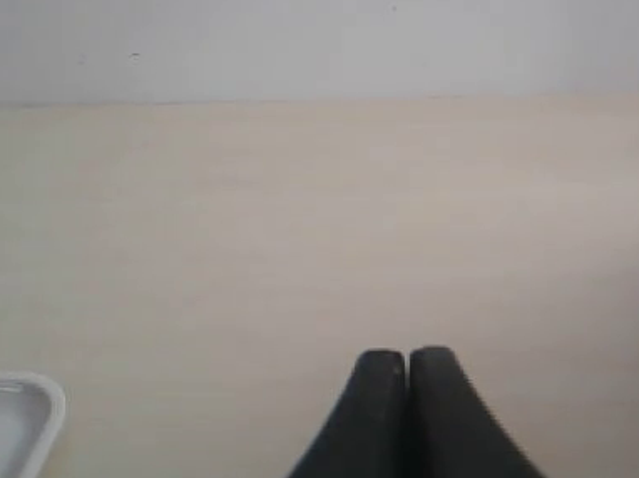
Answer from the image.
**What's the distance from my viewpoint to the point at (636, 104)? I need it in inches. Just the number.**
27.1

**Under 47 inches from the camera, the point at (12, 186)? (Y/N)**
Y

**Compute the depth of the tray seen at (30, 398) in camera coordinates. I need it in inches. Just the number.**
15.9

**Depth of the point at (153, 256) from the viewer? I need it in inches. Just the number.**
20.0

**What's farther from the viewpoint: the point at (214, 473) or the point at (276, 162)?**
point at (276, 162)

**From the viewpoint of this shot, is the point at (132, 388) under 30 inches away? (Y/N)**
Y

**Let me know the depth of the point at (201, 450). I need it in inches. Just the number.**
14.8

